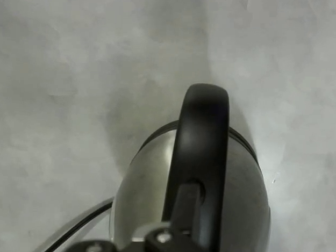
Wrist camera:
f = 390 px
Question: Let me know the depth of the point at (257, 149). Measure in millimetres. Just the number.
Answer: 477

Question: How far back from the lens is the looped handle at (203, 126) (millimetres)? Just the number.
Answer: 268

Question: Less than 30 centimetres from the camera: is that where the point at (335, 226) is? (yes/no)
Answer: No

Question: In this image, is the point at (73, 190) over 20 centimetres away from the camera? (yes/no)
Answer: Yes

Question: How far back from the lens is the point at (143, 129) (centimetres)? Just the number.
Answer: 49.1

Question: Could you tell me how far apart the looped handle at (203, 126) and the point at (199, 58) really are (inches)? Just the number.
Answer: 8.2

